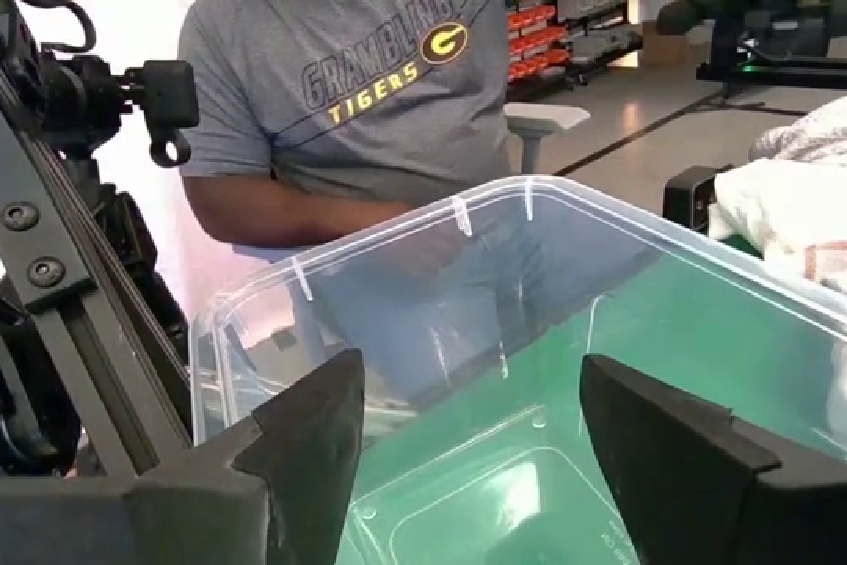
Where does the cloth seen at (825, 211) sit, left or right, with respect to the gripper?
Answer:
right
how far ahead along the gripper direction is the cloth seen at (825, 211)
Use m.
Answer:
0.228
